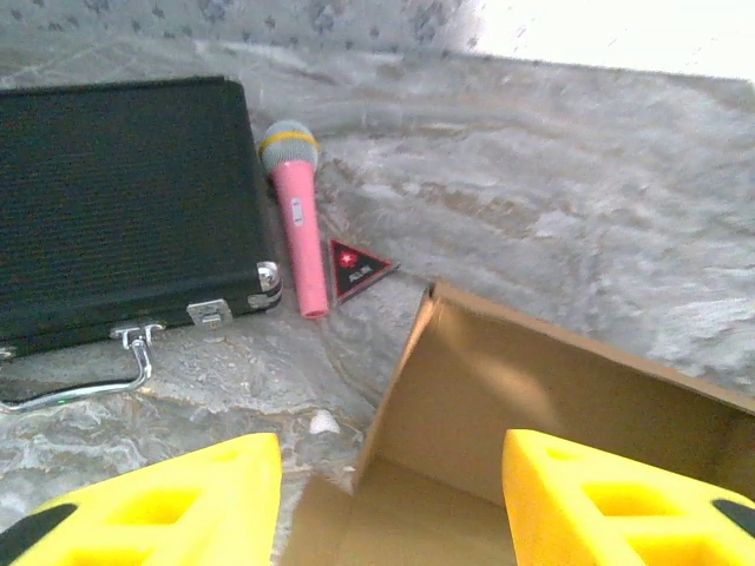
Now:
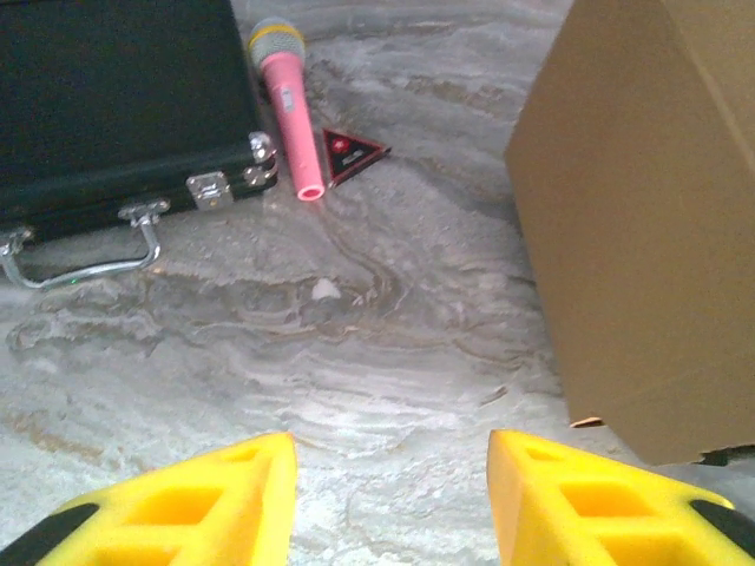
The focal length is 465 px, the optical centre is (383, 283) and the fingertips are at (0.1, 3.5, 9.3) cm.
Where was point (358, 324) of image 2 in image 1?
[355, 465]
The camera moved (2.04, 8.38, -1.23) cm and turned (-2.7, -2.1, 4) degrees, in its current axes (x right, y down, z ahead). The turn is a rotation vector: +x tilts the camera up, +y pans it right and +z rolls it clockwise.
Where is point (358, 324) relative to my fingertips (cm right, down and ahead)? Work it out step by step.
Match in image 1: (355, 465)
Lens distortion: small
Corrected for the turn = (355, 465) rotated by (2.7, 2.1, -4) degrees = (384, 441)
Disparity in y = 441 - 324 = 117 px
Pixels from centre = 441 - 283 = 158 px
Depth = (focal length * move down - pixels from centre * move ahead) / disparity = (465 * 8.38 - 158 * (-1.23)) / 117 = (3896.7 - (-194.34)) / 117 = 4091.04 / 117 = 35.0 cm
Right of the camera = (x - centre x) * depth / focal length = (358 - 383) * 35.0 / 465 = -1.9 cm
Down from the camera = (y - centre y) * depth / focal length = (324 - 283) * 35.0 / 465 = 3.1 cm
Offset = (right, down, depth) - fingertips = (-1.9, 3.1, 35.0) - (0.1, 3.5, 9.3) = (-2.0, -0.4, 25.7) cm
Would the fingertips close on that exact spot? no
